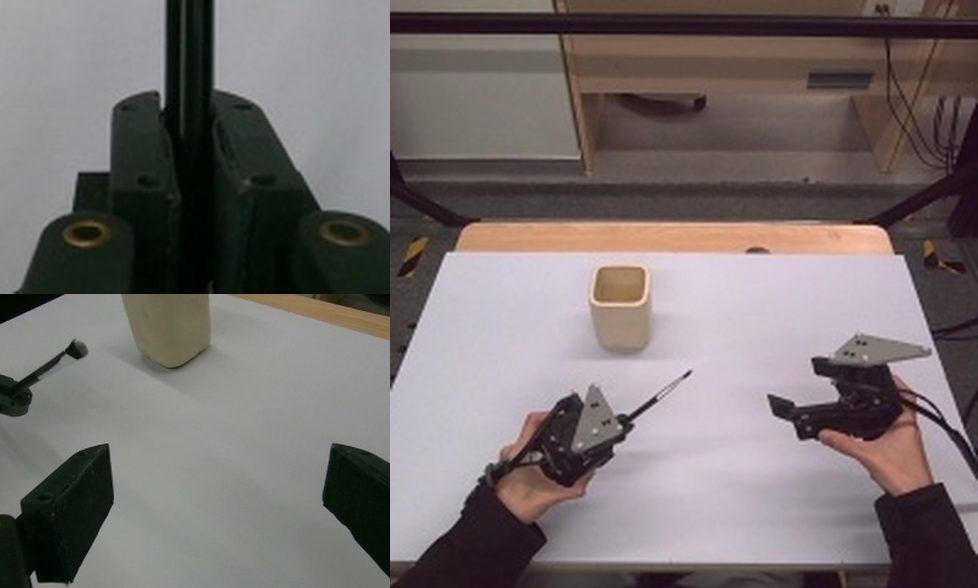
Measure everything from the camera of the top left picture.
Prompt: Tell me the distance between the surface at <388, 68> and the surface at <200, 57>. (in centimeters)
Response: 11.0 cm.

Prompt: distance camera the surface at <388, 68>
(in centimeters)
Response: 17.5 cm.

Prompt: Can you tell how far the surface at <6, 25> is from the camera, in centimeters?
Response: 20.5 cm.

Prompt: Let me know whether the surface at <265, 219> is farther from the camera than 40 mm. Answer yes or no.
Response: Yes.

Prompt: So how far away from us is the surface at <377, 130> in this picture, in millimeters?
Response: 168 mm.

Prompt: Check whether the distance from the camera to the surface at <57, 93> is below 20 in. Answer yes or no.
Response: Yes.

